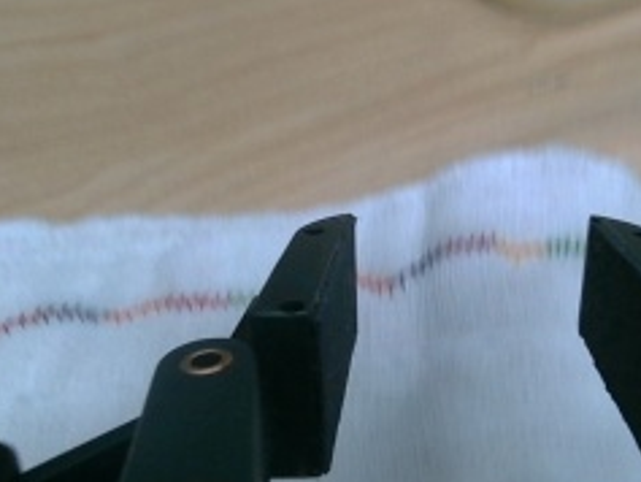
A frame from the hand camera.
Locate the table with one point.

x=177, y=55

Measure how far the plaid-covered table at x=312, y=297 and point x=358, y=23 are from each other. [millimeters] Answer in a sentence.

I can't find the plaid-covered table in this picture.

